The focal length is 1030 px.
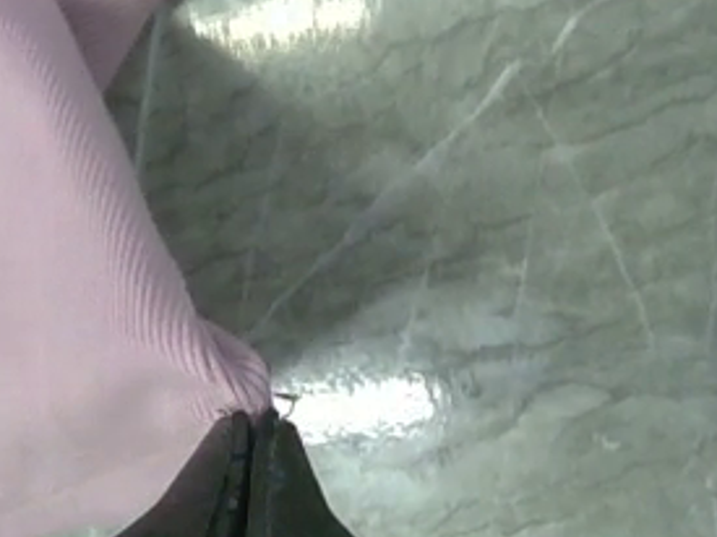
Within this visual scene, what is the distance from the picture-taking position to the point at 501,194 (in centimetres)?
23.1

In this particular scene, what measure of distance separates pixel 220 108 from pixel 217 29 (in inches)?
0.70

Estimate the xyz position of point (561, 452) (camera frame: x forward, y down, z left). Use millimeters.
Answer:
(239, 43, -47)

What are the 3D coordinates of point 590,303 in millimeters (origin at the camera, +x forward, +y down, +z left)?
(231, 8, -51)

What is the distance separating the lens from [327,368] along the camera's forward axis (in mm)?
248

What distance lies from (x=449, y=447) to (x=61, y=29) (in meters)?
0.129

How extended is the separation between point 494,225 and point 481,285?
0.55 inches

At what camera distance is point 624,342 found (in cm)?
23.1

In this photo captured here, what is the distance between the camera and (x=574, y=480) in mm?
240

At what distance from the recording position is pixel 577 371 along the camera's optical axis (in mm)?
234

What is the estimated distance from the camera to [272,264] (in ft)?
0.810

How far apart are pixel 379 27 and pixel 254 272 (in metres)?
0.064

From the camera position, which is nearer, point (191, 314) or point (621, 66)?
point (191, 314)

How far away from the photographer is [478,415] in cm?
24.2

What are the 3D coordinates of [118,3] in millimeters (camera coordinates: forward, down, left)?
(237, -61, 56)

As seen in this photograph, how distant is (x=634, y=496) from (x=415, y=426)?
0.052 metres

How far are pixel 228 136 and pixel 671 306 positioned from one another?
10.8 cm

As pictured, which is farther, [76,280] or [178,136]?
[178,136]

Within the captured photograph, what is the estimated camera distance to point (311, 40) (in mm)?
234

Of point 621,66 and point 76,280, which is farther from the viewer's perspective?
point 621,66

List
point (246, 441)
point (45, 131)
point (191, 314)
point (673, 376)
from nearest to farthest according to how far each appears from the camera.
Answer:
point (246, 441) → point (191, 314) → point (45, 131) → point (673, 376)

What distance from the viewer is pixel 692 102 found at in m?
0.219

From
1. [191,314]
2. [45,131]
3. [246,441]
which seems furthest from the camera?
[45,131]
